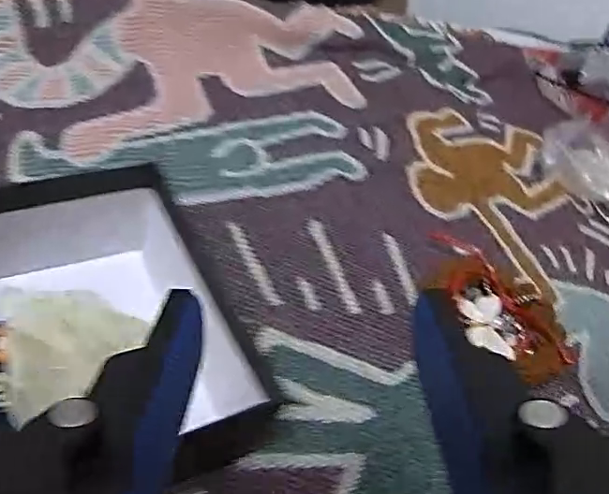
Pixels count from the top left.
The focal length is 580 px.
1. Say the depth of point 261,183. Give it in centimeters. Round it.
33 centimeters, roughly.
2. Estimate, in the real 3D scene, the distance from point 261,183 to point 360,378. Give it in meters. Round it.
About 0.13 meters, straight-line.
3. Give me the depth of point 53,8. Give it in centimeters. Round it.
Approximately 35 centimeters.
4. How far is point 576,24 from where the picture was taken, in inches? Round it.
Roughly 36 inches.
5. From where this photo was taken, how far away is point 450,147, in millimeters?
Looks like 425 millimeters.
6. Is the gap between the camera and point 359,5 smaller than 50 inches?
Yes
